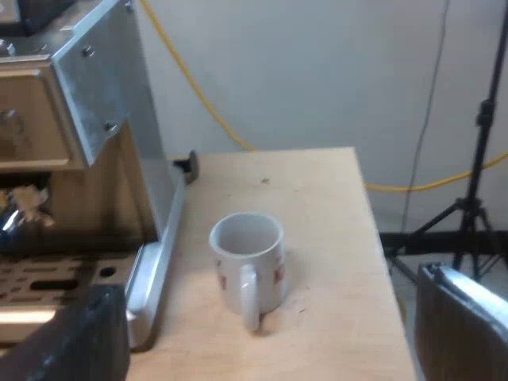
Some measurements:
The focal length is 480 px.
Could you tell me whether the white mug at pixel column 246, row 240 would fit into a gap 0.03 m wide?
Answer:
no
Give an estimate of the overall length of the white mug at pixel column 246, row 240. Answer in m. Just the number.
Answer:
0.136
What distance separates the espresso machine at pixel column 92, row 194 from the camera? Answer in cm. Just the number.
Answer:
56.7
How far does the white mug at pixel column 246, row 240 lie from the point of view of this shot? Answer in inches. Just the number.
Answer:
23.1
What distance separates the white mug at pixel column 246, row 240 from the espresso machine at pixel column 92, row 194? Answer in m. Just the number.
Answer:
0.188
